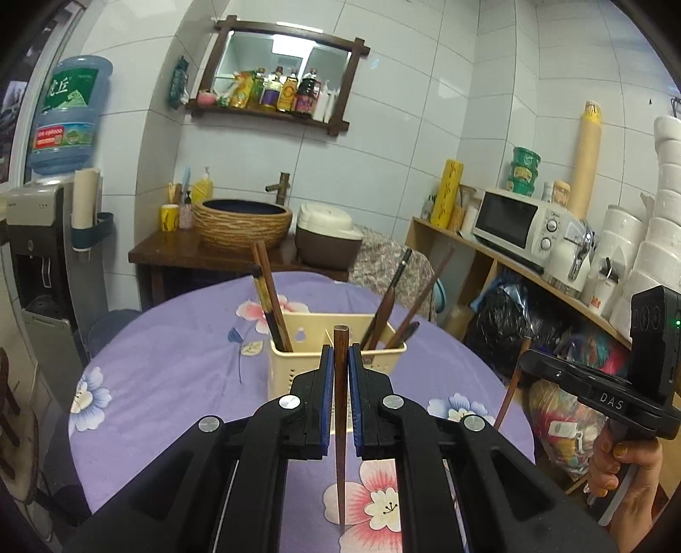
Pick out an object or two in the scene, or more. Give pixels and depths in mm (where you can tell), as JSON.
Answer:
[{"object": "cream utensil holder", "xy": [294, 366], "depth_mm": 231}, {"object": "table", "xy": [170, 374], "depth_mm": 317}, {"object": "brown chopstick", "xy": [339, 421]}]

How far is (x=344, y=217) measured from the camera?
842 millimetres

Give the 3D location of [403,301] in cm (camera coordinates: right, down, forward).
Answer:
(24.9, 6.4, 103.0)

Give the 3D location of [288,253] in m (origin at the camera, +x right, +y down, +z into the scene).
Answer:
(-0.194, -0.119, 0.949)

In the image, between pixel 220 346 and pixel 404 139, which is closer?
pixel 220 346

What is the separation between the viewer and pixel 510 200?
2.919 ft

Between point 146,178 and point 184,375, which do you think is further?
point 146,178

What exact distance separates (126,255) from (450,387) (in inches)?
41.96

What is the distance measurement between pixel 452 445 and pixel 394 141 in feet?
4.649

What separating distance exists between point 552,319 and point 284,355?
2.932ft

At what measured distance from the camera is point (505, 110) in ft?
3.025

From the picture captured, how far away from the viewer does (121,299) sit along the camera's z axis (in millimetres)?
759

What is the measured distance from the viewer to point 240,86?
32.35 inches

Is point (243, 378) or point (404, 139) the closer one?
point (243, 378)

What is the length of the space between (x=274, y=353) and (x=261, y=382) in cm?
18.3

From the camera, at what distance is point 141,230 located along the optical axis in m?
0.744

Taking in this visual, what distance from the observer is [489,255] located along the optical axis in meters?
0.906

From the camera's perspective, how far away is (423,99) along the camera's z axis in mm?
1120
